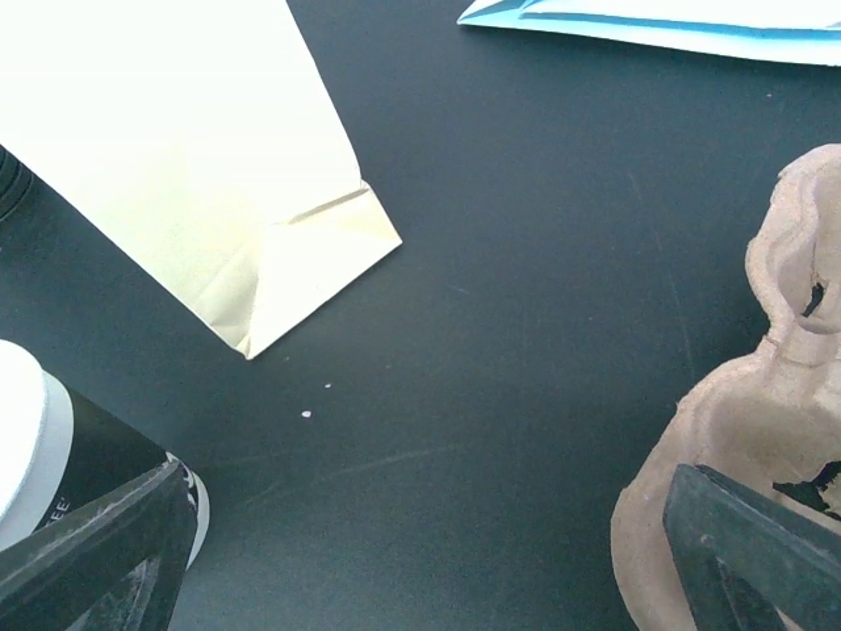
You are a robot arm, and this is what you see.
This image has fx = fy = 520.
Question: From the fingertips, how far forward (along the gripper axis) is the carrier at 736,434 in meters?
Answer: The forward distance from the fingertips along the approach axis to the carrier at 736,434 is 0.071 m.

